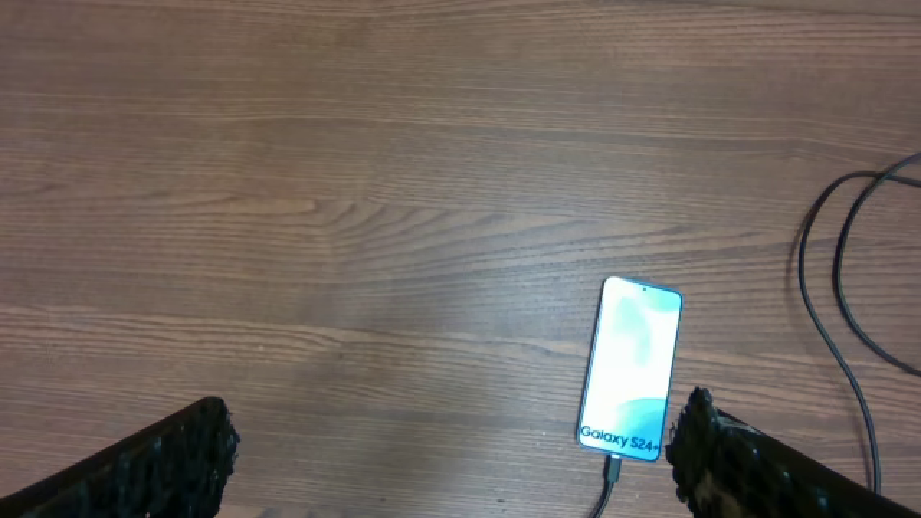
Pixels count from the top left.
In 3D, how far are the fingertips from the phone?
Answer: The straight-line distance between the gripper tips and the phone is 14.8 inches.
